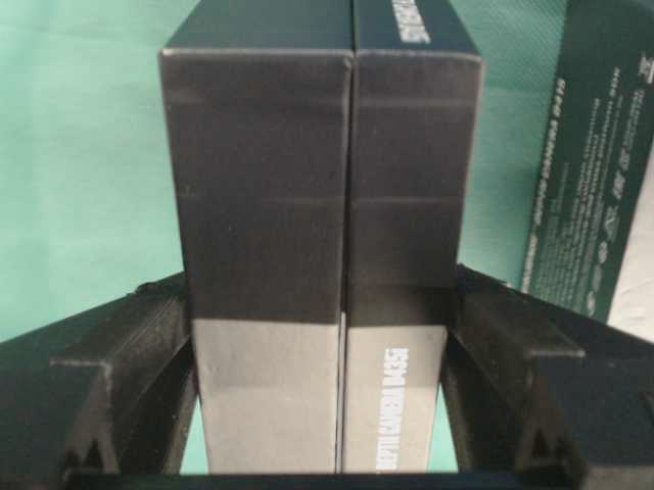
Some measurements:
### How far from the camera would you say the point at (302, 54) is in mm? Reply in plain English.
About 99 millimetres.

### the depth at the point at (82, 202) in mm? Reply in plain English.
Somewhere near 259 millimetres.

### quick q: the point at (440, 359) under 200 millimetres from the cam?
Yes.

### How far is the point at (286, 438) to the point at (440, 359) in mm? Reply in plain English.
They're about 35 millimetres apart.

